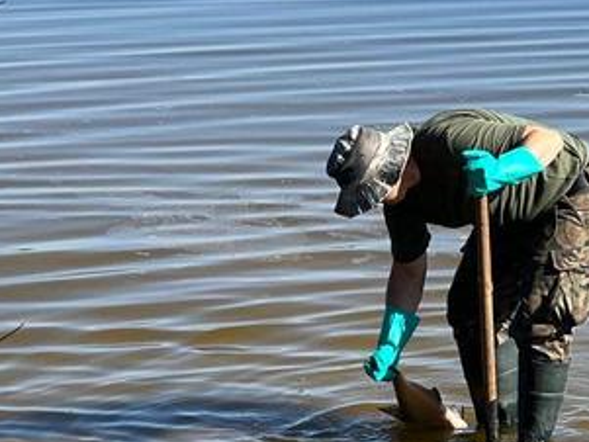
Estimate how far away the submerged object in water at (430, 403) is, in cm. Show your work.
Edges: (392, 390), (469, 427)
True size ≈ 33.2 cm
Size in the image = √((469 - 392)² + (427 - 390)²) = 85 px
Focal length ≈ 2430 px
Distance from the camera = focal length × true size / size in the image = 2430 × 33.2 / 85 = 949.1 cm
